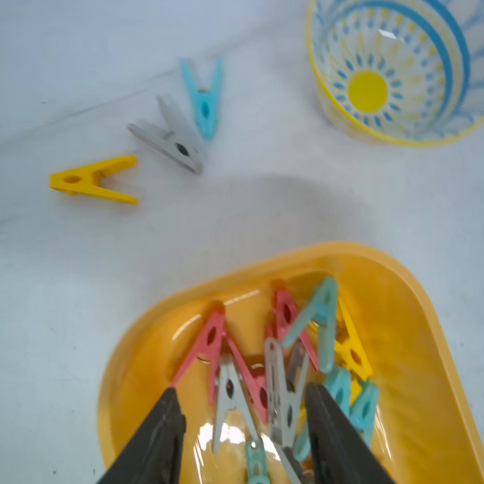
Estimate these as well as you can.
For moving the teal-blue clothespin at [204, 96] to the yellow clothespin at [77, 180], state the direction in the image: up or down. down
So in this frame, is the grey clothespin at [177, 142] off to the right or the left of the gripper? left
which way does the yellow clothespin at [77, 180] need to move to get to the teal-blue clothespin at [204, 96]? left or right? right
